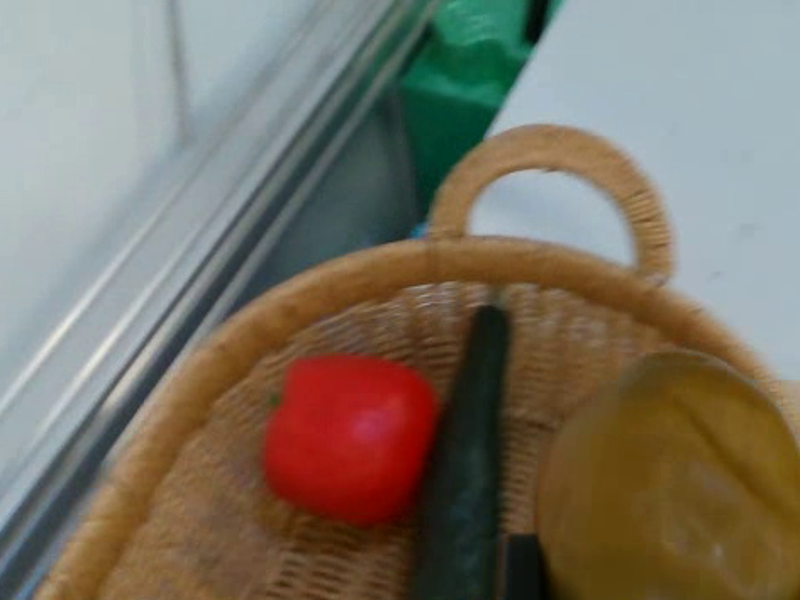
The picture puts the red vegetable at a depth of 40 centimeters.
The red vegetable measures 6 centimeters across.
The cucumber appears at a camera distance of 40 centimeters.
